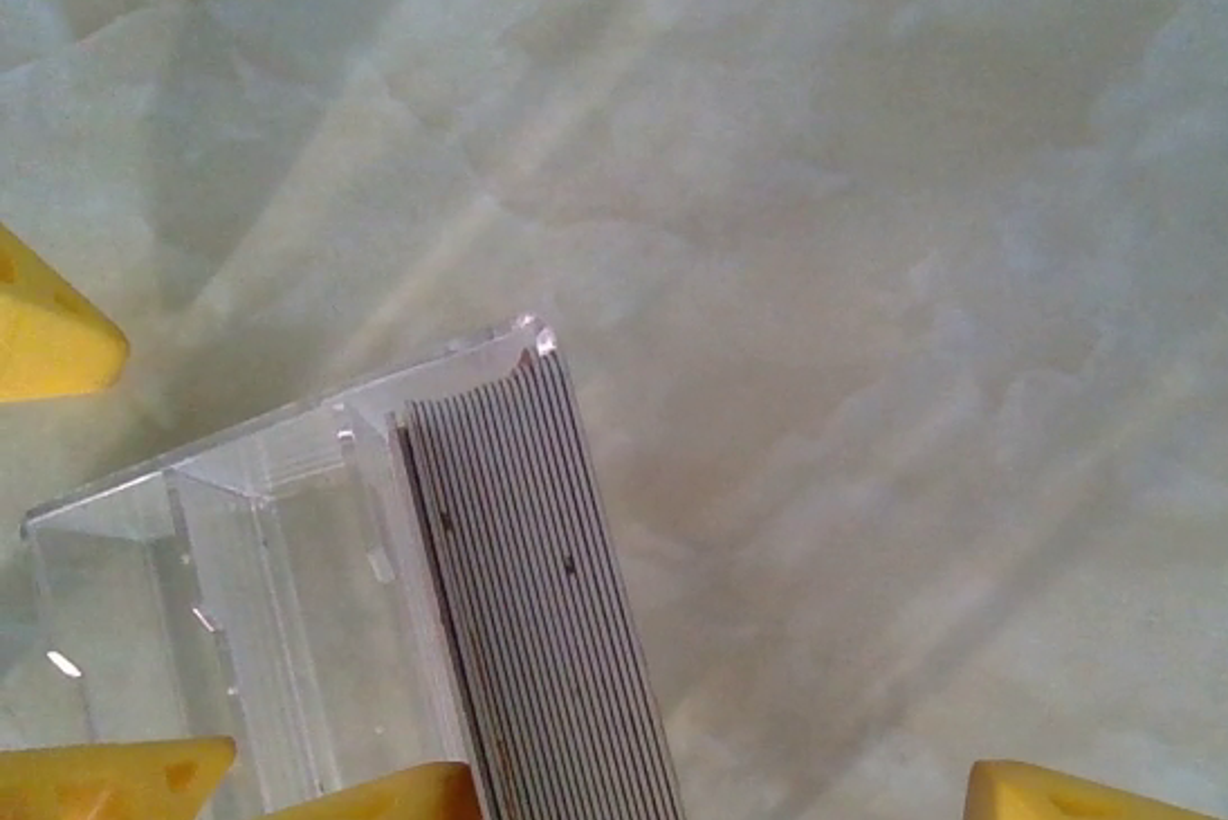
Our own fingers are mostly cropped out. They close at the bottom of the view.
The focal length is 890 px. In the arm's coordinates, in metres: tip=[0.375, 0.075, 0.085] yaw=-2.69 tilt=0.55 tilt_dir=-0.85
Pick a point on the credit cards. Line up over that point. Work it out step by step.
Credit cards: at (564, 690)
Where the gripper would land: (786, 691)
Error right in the image ≈ -0.017 m
Error up in the image ≈ 0.013 m
Image right, in the arm's axes = (cos(yaw), sin(yaw)) = (cos(-2.69), sin(-2.69)) = (-0.900, -0.436)
Image up, in the arm's axes = (-sin(yaw), cos(yaw)) = (0.436, -0.900)
Move = error right * image right + error up * image up = -0.017 * (-0.900, -0.436) + 0.013 * (0.436, -0.900) = (0.021, -0.004) m
Target = tip + move = (0.375, 0.075) + (0.021, -0.004) = (0.396, 0.071) m
Distance to move = sqrt(0.021^2 + (-0.004)^2) = 0.021 m
Lined up before the move (within 0.02 m)? 0.021 >= 0.02, so no
